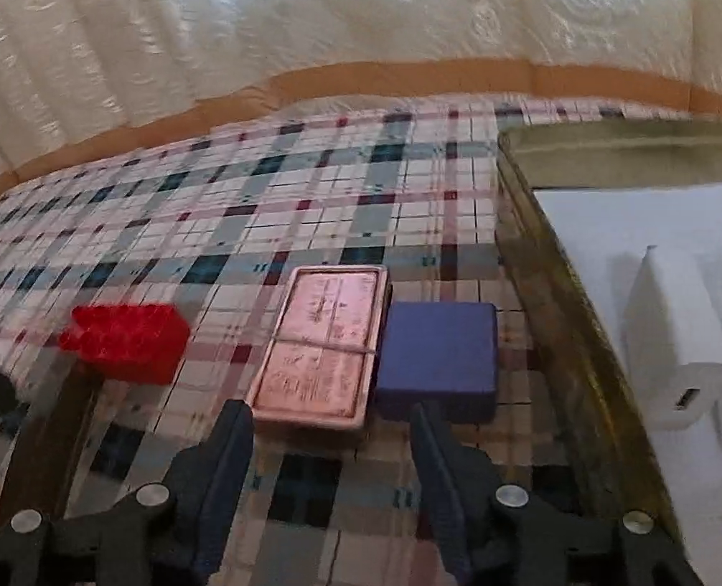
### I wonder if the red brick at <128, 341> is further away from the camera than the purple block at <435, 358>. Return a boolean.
true

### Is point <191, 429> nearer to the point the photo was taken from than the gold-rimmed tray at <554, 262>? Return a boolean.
false

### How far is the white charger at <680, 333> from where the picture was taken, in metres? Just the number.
0.098

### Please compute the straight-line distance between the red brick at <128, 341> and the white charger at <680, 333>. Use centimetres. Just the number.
20.2

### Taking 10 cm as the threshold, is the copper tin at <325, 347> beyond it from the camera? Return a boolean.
true

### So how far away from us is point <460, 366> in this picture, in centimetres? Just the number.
13.8

